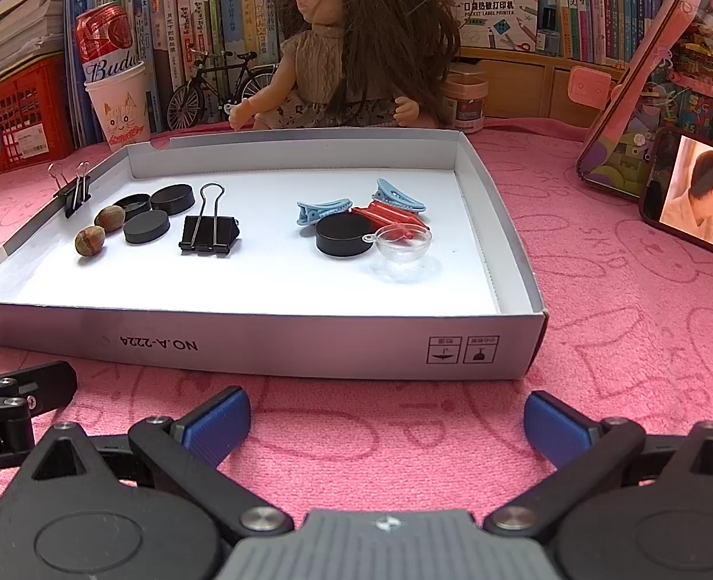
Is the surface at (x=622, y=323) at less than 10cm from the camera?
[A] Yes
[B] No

B

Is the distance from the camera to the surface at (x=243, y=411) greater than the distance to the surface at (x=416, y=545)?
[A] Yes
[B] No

A

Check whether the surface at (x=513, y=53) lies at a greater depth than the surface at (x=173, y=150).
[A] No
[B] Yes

B

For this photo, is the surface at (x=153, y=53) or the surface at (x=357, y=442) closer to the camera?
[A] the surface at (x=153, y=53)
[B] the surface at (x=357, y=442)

B

